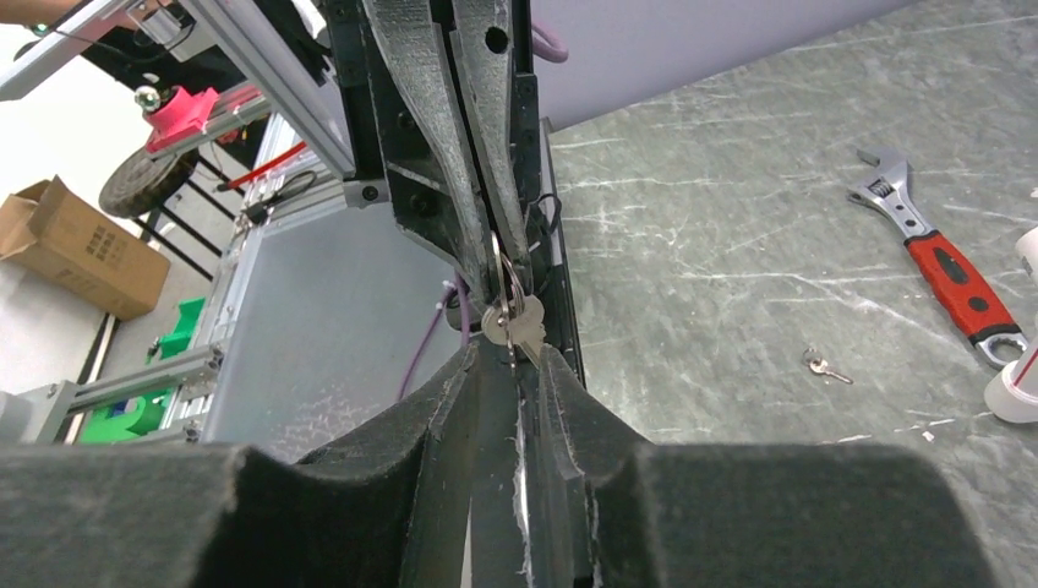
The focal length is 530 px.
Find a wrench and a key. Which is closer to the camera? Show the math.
Wrench: at (971, 303), depth: about 42.6 cm
Key: at (524, 325), depth: about 15.4 cm
Compare the depths: 15.4 < 42.6
Closer: key
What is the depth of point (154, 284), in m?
2.559
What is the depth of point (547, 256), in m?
0.634
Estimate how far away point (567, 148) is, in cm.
73.8
